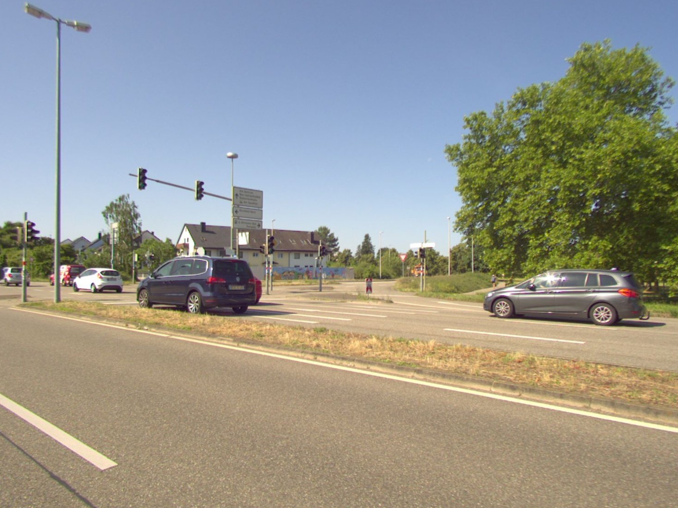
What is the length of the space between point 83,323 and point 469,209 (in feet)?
95.7

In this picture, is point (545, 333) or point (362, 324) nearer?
point (545, 333)

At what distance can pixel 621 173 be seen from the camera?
2563 cm

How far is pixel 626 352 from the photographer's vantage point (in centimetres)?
797

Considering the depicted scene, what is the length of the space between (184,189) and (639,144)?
26141 mm

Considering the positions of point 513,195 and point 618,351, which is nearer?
point 618,351

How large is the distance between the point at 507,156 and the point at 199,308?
24327 millimetres

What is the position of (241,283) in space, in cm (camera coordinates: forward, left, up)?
(1329, 288, -85)

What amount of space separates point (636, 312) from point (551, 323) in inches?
84.7

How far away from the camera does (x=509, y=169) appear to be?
3688 cm

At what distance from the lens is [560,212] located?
27200 mm

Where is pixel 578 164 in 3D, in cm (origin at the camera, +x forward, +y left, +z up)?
(2679, -1359, 495)

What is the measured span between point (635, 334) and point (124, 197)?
69665 millimetres

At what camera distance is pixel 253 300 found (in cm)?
1365

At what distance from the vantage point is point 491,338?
9409 millimetres

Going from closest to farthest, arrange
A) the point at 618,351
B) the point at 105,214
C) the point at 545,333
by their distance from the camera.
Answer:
1. the point at 618,351
2. the point at 545,333
3. the point at 105,214

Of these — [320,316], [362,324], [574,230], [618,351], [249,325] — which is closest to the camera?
[618,351]

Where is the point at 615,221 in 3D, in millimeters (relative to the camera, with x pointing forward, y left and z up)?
(31142, -18228, 2089)

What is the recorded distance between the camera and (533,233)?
28535 mm

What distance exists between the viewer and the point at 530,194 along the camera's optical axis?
29.3m

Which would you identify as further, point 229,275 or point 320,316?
point 320,316

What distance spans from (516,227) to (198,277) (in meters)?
22.0

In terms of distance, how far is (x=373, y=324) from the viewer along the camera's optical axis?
38.7 ft
